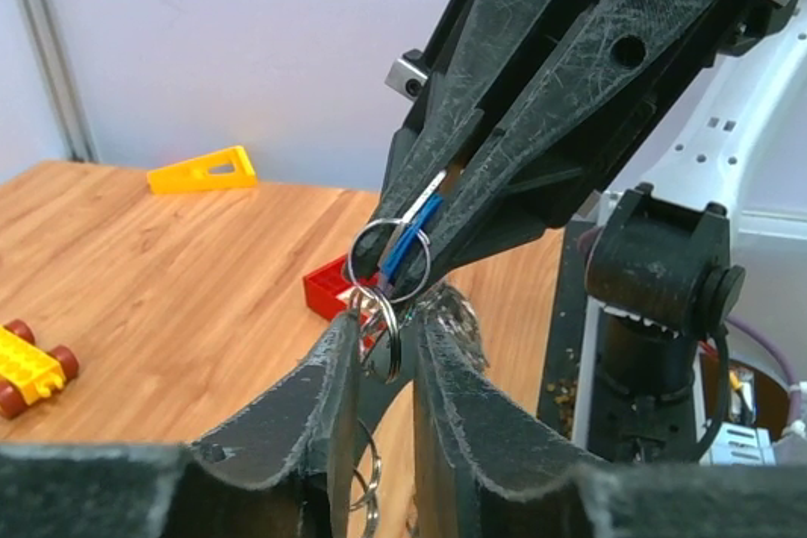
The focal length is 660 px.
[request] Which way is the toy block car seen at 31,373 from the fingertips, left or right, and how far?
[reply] Looks like 26.7 centimeters to the left.
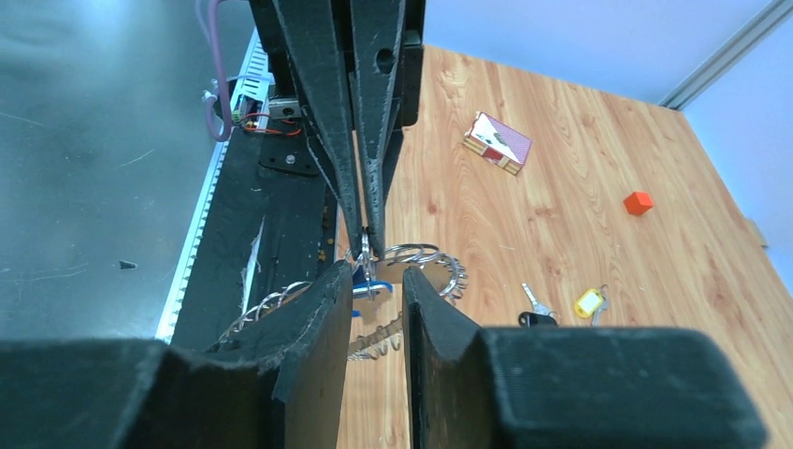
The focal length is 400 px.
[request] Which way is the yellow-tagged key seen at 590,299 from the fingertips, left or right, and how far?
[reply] Looks like 24.6 centimeters to the right.
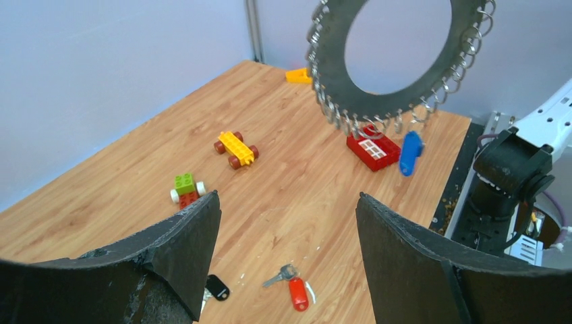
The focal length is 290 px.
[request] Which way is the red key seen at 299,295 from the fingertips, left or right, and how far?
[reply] Looks like 1.2 centimeters to the right.
